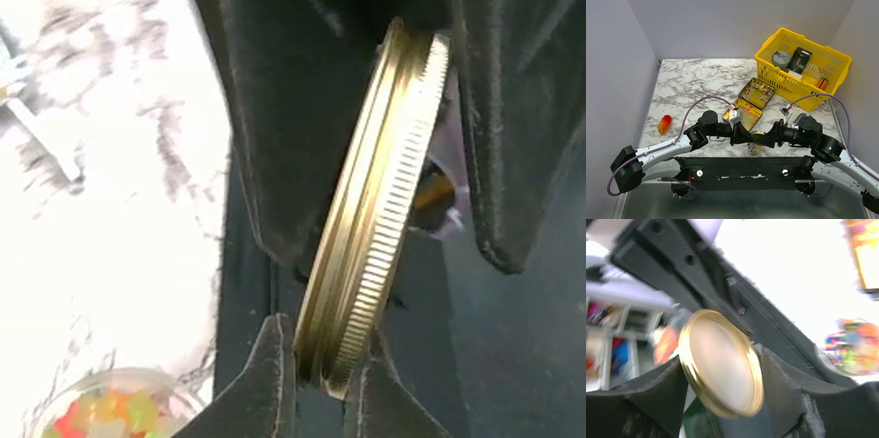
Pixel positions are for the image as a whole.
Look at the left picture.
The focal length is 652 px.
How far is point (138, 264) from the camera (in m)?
0.39
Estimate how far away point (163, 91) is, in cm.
47.9
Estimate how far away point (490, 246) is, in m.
0.12
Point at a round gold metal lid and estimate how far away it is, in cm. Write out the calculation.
Location: (371, 203)
Opposite edges: (332, 198), (406, 220)
Apparent size = √((406 − 332)² + (220 − 198)²) = 77 px
Real size ≈ 1.4 cm
Depth = focal length × real size / apparent size = 652 × 1.4 / 77 = 11.9 cm
